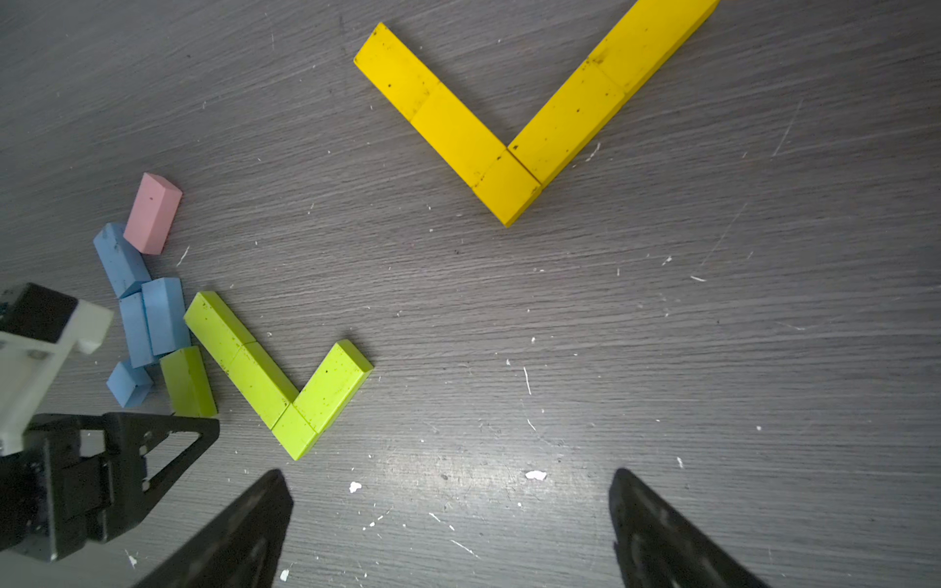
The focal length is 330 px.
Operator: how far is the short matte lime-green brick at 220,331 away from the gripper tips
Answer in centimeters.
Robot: 26.0 cm
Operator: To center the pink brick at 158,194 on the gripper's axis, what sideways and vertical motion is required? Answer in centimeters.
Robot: left: 26.2 cm, up: 3.4 cm
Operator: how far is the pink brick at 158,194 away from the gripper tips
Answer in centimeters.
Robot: 34.9 cm
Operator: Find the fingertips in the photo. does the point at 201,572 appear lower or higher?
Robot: lower
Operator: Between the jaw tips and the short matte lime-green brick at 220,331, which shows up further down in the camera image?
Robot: the jaw tips
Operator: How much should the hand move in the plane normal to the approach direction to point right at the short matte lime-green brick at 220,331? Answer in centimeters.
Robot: left: 19.4 cm, down: 5.6 cm
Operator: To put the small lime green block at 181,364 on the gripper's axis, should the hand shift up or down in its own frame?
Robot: down
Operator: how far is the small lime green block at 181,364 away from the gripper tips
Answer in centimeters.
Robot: 30.1 cm
